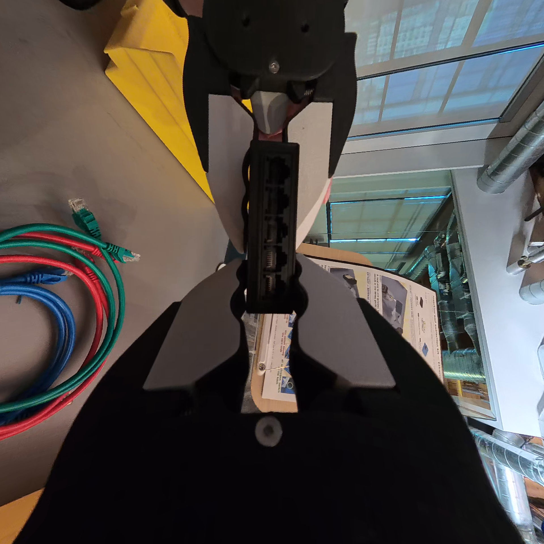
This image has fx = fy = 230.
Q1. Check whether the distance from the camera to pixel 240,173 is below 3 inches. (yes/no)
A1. No.

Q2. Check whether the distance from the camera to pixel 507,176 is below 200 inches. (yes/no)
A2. Yes.

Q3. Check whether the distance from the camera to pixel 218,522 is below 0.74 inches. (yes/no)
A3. No.

